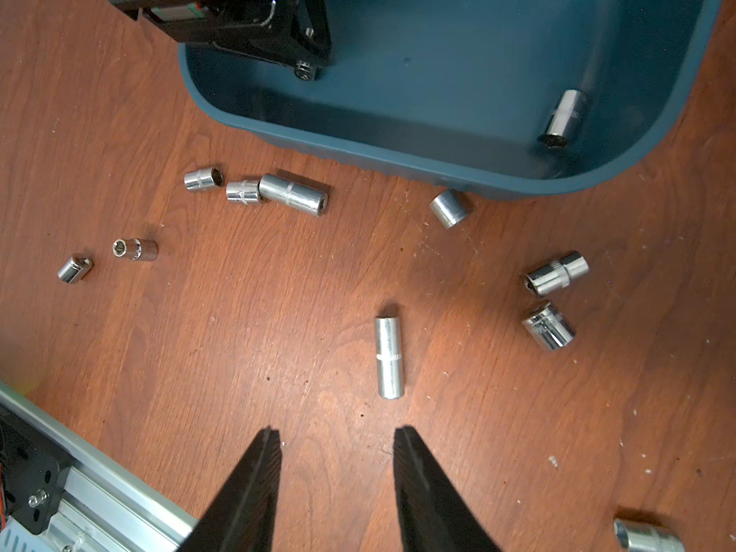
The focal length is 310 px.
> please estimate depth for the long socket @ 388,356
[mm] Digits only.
198
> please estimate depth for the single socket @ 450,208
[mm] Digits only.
193
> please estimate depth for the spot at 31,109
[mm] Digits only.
272
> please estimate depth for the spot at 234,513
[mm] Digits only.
62
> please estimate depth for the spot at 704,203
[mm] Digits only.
185
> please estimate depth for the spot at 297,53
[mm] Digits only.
179
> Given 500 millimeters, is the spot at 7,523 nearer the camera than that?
yes
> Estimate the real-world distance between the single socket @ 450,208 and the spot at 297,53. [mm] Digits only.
125
